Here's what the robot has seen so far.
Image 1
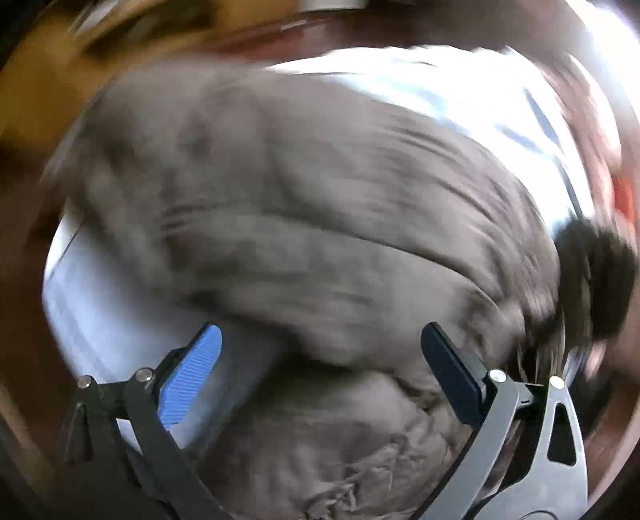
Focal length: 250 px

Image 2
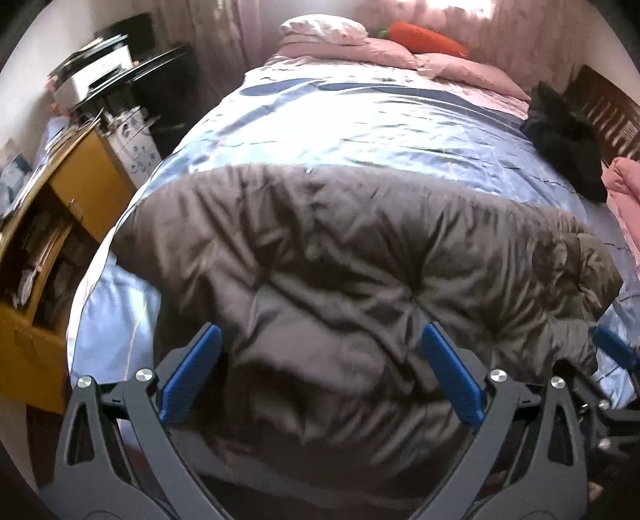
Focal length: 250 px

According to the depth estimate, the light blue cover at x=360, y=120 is 491mm from the camera.
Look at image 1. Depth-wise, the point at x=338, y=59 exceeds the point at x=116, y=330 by 62mm.
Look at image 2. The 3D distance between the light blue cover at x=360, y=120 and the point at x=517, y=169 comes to 398mm.
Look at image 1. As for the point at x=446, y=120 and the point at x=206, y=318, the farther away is the point at x=446, y=120.
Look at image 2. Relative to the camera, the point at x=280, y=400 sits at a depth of 107mm.
